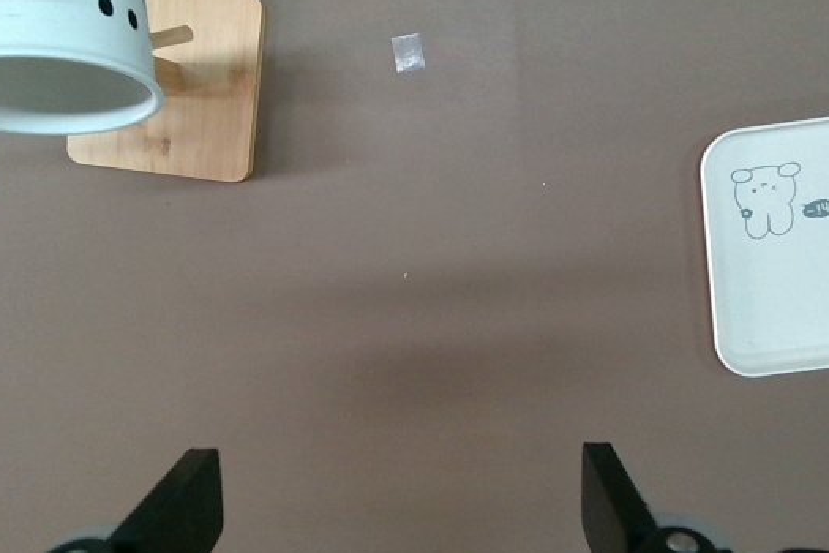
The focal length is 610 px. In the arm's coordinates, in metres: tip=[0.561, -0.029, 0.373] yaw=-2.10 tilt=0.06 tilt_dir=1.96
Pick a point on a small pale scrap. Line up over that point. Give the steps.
Small pale scrap: pixel (409, 56)
Spot straight below the gripper: (449, 239)
Offset right in the picture ≈ -0.030 m
Offset up in the picture ≈ 0.158 m
Picture right, in the arm's axes = (cos(yaw), sin(yaw)) = (cos(-2.10), sin(-2.10)) = (-0.505, -0.863)
Picture up, in the arm's axes = (-sin(yaw), cos(yaw)) = (0.863, -0.505)
Move = offset right * picture right + offset up * picture up = -0.030 * (-0.505, -0.863) + 0.158 * (0.863, -0.505) = (0.152, -0.054) m
Goal = tip + move = (0.561, -0.029) + (0.152, -0.054) = (0.713, -0.083) m
Distance to move = sqrt(0.152^2 + (-0.054)^2) = 0.161 m
Lined up before the move (within 0.02 m)? 0.161 >= 0.02, so no
